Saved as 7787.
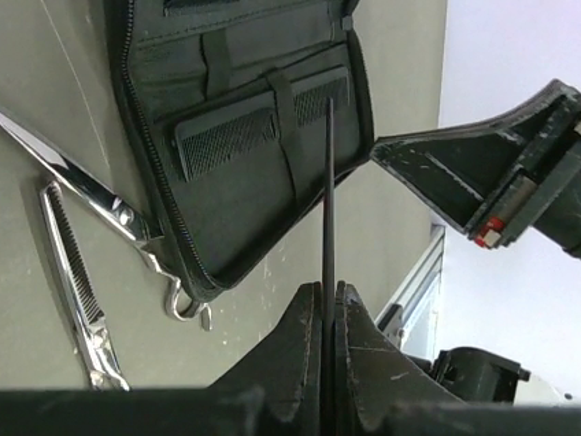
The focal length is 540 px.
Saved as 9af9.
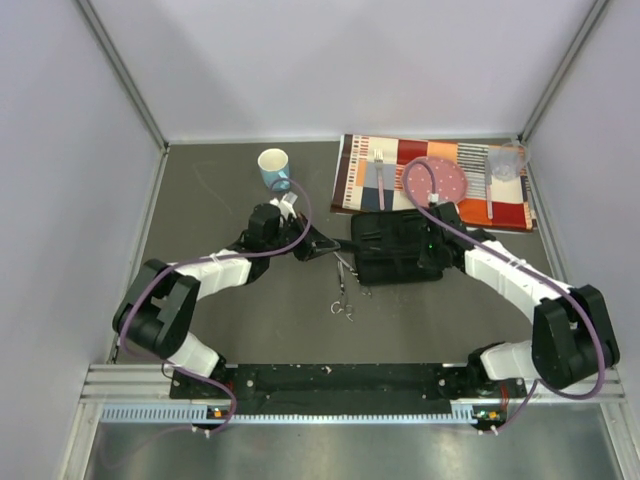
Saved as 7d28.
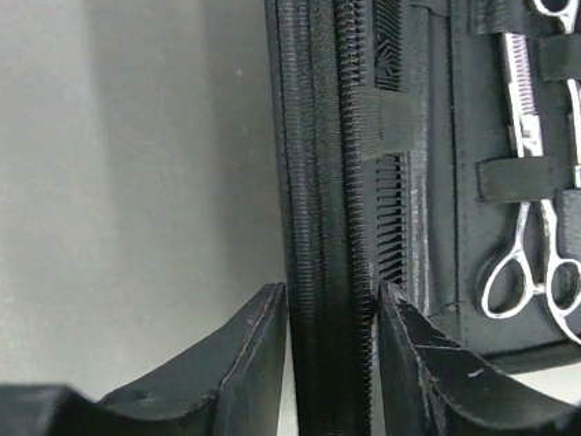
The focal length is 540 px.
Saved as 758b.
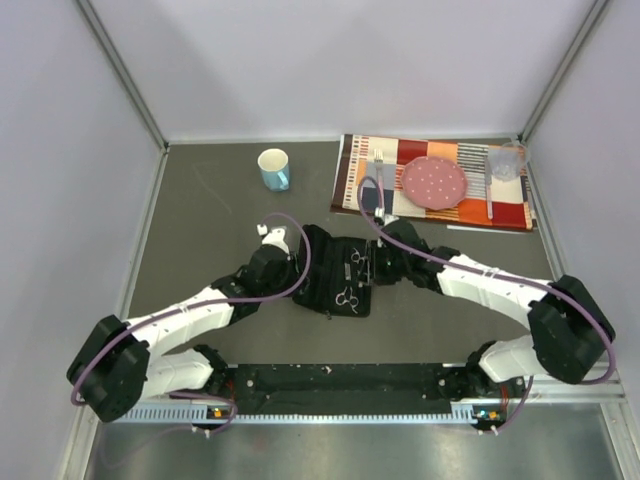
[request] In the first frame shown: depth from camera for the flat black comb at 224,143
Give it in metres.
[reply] That's 0.267 metres.
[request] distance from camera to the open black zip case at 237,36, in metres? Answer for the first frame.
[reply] Close to 0.268 metres.
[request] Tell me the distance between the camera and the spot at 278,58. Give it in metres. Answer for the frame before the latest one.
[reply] Roughly 0.134 metres from the viewpoint.
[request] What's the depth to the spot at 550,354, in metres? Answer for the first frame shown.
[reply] Around 0.789 metres.
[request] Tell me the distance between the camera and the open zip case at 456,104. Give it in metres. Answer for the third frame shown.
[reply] Looks like 0.208 metres.
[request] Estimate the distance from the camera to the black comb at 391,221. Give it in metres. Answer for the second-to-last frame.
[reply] Maybe 0.157 metres.
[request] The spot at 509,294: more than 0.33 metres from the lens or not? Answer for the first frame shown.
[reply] yes
